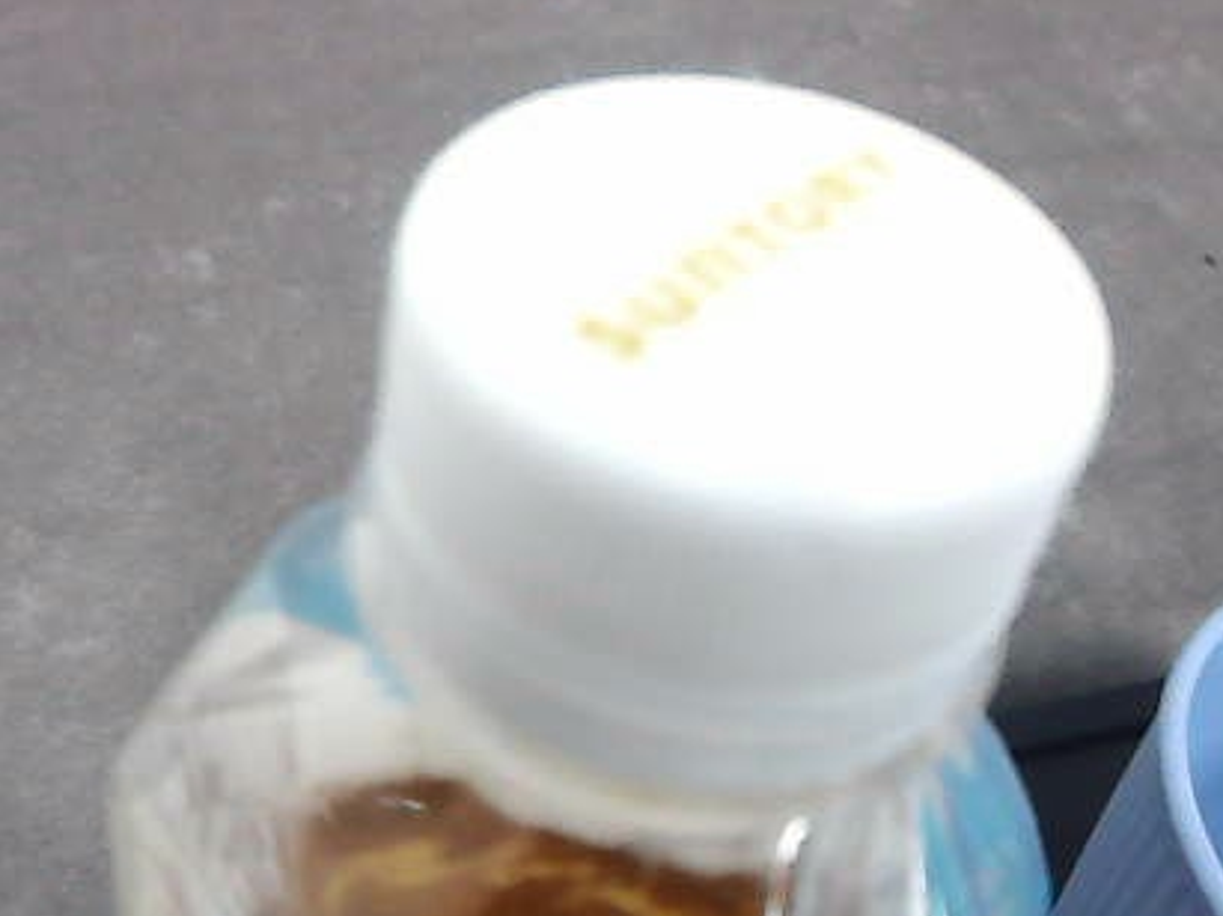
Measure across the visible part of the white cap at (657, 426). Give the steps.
Real size ≈ 16.2 cm
Edge pixels: (381, 388), (1071, 484)
Size in pixels = sqrt((1071 - 381)^2 + (484 - 388)^2) = 697 px
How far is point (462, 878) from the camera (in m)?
0.166
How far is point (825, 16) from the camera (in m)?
0.479
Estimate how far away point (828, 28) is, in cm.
47.5
